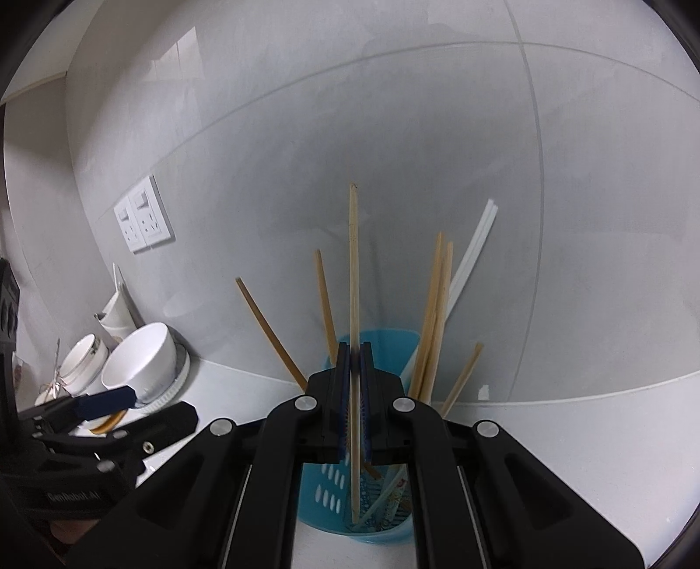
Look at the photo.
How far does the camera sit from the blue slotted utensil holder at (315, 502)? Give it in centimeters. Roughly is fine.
14 centimeters
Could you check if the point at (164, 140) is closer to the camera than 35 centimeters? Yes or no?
Yes
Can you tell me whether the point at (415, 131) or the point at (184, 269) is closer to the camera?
The point at (415, 131)
